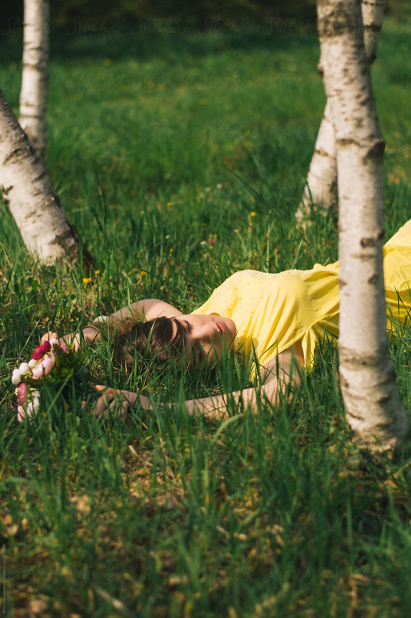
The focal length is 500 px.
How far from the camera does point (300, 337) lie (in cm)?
211

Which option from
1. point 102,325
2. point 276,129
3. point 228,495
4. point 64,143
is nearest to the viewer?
point 228,495

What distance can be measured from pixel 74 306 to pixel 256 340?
43.0 inches

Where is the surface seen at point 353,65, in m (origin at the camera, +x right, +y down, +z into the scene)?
(0.39, -0.64, 1.31)

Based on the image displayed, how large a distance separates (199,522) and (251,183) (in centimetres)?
328

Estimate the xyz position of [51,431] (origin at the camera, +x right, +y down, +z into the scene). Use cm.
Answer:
(-52, 42, 169)

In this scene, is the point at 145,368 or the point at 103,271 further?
the point at 103,271

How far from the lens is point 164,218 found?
3619 mm

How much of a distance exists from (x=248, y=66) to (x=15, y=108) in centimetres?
783

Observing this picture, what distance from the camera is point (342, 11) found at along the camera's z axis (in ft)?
4.25

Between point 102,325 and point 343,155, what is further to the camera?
point 102,325

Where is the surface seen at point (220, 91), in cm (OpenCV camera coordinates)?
(31, -441, 1009)

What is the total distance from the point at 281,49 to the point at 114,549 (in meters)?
16.2

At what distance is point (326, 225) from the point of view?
3.15 metres

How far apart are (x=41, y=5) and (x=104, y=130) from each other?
270 centimetres

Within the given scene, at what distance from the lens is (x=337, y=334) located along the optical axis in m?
2.27

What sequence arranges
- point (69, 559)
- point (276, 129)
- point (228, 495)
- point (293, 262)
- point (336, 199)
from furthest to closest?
point (276, 129) > point (336, 199) > point (293, 262) > point (228, 495) > point (69, 559)

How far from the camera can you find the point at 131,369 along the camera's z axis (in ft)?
7.20

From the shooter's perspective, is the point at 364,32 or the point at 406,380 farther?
the point at 364,32

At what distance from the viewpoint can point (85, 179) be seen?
14.7 ft

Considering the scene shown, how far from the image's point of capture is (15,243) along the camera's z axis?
306cm

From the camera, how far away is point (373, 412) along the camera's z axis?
1514 mm

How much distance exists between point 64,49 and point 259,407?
16.0 m
